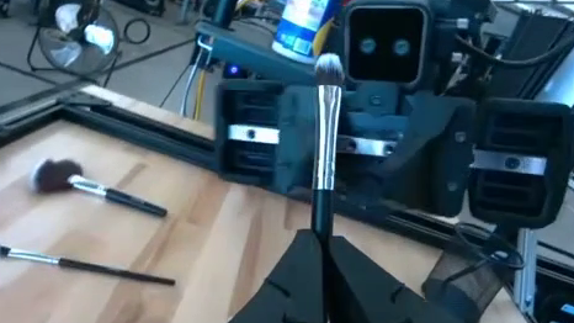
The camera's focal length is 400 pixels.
Q1. What's the extra depth of the surface at column 80, row 67 beyond the surface at column 26, row 179? No need to be exact. Use a full sentence.
A1. How much farther the surface at column 80, row 67 is than the surface at column 26, row 179 from the camera: 96 inches.

Q2. Find the distance between the surface at column 248, row 54 and the camera. No need to be exact. Use a full sentence.
A2. The estimated depth of the surface at column 248, row 54 from the camera is 35 inches.

Q3. I want to know how far the surface at column 81, row 84 is from the camera. No need to be exact. Use a full sentence.
A3. The surface at column 81, row 84 appears at a camera distance of 113 inches.

Q4. Next: the surface at column 349, row 308 or the surface at column 399, row 72, which is closer to the camera? Use a full sentence.
A4. In this photo, of the surface at column 349, row 308 and the surface at column 399, row 72, the one closer to the camera is the surface at column 349, row 308.

